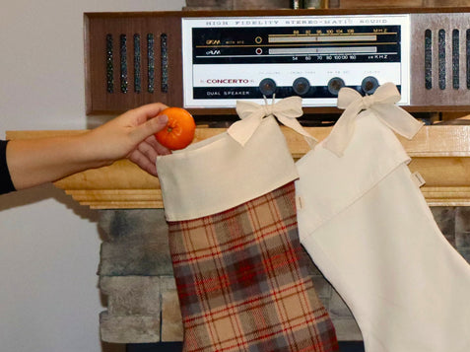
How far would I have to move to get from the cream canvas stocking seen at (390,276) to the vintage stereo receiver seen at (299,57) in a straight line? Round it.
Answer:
1 ft
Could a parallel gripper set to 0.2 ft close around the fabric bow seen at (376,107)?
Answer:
nope
